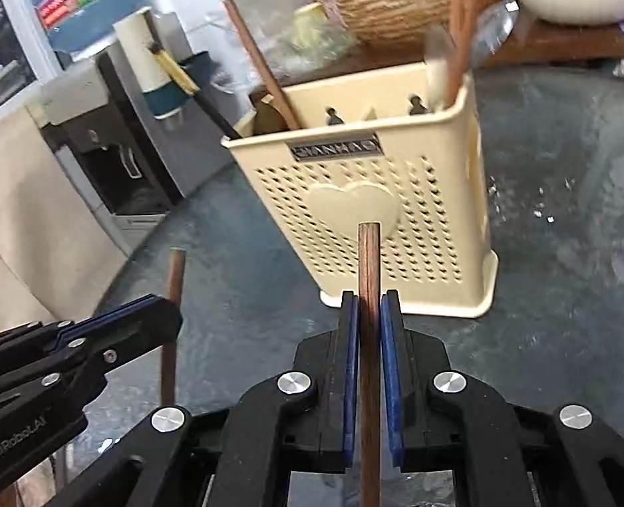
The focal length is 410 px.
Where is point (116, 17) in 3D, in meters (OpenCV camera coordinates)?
(-0.475, -0.517, 0.757)

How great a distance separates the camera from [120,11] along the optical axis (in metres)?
0.754

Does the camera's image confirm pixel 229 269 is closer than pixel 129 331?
No

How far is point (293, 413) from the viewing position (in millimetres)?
79

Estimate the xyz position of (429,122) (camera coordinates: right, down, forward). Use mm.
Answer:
(51, -57, 166)

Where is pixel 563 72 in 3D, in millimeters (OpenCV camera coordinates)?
(344, -242, 446)

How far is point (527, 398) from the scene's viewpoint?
0.207 metres

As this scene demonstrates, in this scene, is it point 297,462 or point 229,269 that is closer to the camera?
point 297,462

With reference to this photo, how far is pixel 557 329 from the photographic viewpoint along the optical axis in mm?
228

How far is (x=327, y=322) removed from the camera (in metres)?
0.315

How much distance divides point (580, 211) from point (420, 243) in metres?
0.164

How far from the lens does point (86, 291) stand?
3.422 feet

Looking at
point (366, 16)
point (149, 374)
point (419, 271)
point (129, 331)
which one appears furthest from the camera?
point (366, 16)

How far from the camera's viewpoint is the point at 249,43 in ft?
0.843

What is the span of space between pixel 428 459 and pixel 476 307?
21.0 cm

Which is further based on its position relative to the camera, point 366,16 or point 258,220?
point 366,16

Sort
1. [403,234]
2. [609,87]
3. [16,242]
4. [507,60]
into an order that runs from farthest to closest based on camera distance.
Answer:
[16,242], [507,60], [609,87], [403,234]

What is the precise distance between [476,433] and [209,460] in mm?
51

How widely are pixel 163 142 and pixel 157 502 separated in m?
0.921

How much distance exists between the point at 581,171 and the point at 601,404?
226 mm

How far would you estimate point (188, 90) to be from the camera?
0.726ft

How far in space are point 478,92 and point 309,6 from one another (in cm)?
72.6

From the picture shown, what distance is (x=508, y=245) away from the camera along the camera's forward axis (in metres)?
0.294
